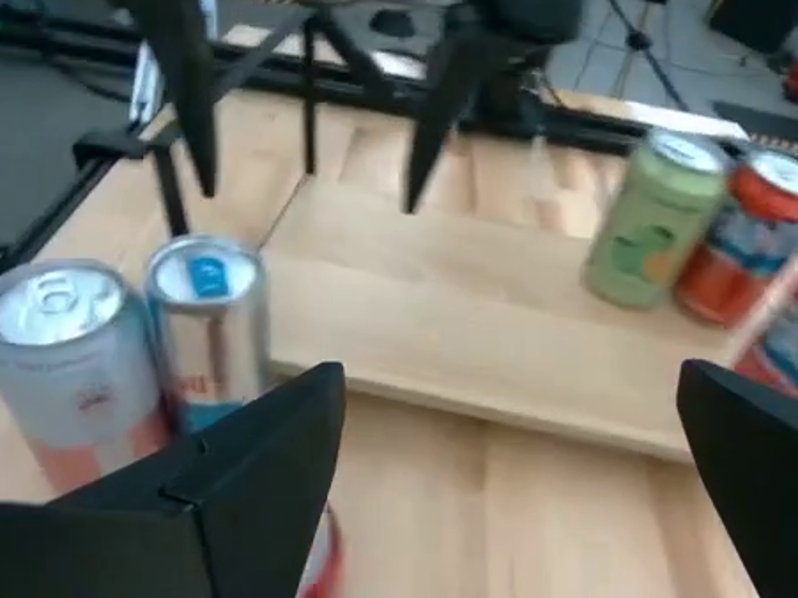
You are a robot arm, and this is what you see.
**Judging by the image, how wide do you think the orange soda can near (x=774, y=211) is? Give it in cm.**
5.6 cm

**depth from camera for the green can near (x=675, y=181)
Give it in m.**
0.363 m

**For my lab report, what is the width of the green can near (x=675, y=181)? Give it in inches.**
2.5 in

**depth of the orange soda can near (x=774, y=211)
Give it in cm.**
37.1 cm

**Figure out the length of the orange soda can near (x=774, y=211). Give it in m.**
0.125 m

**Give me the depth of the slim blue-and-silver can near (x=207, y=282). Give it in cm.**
25.3 cm

